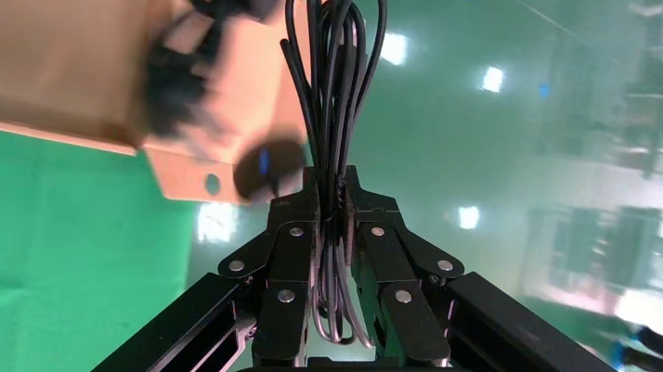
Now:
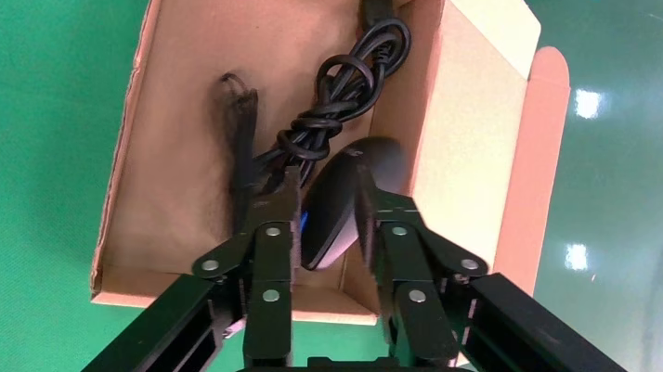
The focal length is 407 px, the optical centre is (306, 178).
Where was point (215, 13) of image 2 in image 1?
out of view
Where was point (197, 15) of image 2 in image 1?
out of view
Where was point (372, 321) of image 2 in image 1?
[128, 153]
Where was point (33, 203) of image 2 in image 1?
out of view
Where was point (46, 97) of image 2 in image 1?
out of view
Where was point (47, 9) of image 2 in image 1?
out of view
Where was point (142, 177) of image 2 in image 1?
out of view
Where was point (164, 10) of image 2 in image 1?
out of view
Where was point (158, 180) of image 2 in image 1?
out of view
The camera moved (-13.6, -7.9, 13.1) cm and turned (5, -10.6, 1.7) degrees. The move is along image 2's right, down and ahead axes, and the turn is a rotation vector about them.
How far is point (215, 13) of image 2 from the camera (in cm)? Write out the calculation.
Same point in image 1: out of view, so can't triangulate
Depth: about 26.6 cm
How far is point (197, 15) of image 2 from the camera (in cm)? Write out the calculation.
Same point in image 1: out of view, so can't triangulate
Depth: about 26.1 cm
